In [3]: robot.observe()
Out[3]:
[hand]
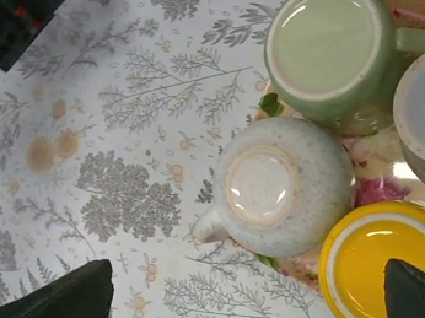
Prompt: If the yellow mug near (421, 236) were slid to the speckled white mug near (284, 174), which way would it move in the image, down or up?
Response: Up.

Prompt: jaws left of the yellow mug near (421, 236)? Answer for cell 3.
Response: Yes.

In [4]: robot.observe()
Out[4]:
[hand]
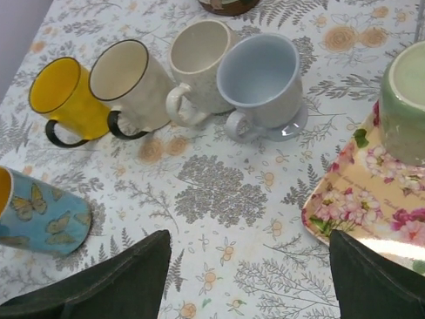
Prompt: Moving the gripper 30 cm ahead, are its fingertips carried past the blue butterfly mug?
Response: Yes.

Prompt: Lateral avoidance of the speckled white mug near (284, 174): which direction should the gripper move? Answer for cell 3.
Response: Left.

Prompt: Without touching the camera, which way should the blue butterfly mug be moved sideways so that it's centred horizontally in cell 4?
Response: Right.

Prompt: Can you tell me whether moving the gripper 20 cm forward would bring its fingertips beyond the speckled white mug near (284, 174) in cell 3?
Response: Yes.

